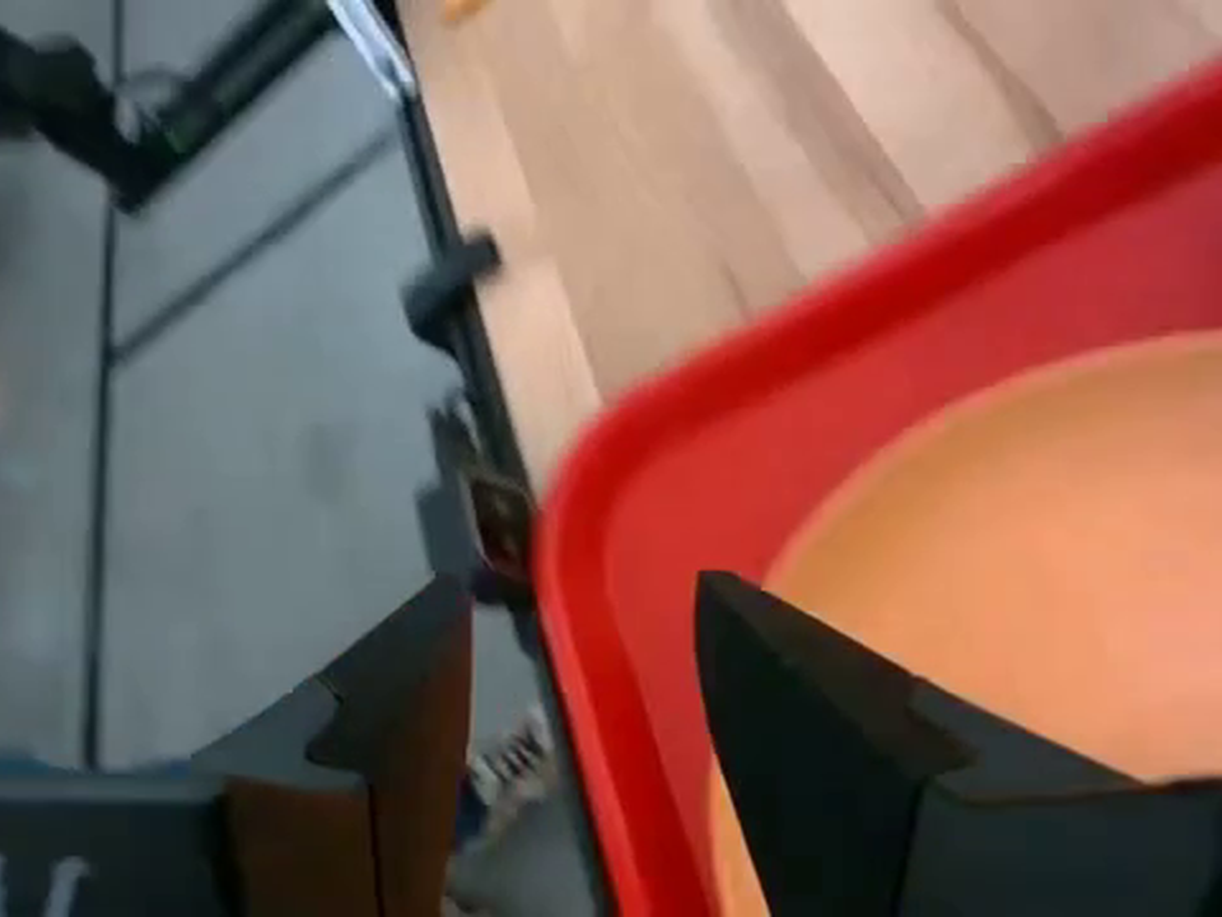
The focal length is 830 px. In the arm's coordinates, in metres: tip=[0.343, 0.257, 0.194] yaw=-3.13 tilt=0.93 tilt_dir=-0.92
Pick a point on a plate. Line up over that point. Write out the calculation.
Plate: at (1029, 587)
Where the gripper would land: (927, 693)
Gap right in the image: about 0.032 m
Gap up in the image: about 0.029 m
Image right, in the arm's axes = (cos(yaw), sin(yaw)) = (cos(-3.13), sin(-3.13)) = (-1.000, -0.012)
Image up, in the arm's axes = (-sin(yaw), cos(yaw)) = (0.012, -1.000)
Move = gap right * image right + gap up * image up = 0.032 * (-1.000, -0.012) + 0.029 * (0.012, -1.000) = (-0.032, -0.029) m
Target = tip + move = (0.343, 0.257) + (-0.032, -0.029) = (0.311, 0.228) m
Length of the move = sqrt((-0.032)^2 + (-0.029)^2) = 0.043 m
Lined up already (within 0.02 m)? 0.043 >= 0.02, so no
